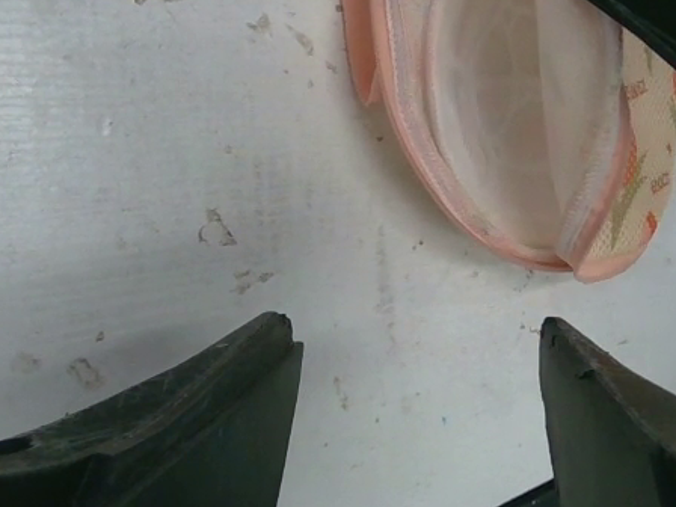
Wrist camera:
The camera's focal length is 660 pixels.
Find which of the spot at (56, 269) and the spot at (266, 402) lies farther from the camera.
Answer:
The spot at (56, 269).
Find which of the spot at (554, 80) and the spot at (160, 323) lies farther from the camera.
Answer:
The spot at (160, 323).
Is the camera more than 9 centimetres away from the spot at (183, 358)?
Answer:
Yes.
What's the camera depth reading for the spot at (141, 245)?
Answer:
21.9 centimetres.
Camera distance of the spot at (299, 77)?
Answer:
24.0 centimetres.
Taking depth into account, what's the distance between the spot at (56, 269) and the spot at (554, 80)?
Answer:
16.1 centimetres.
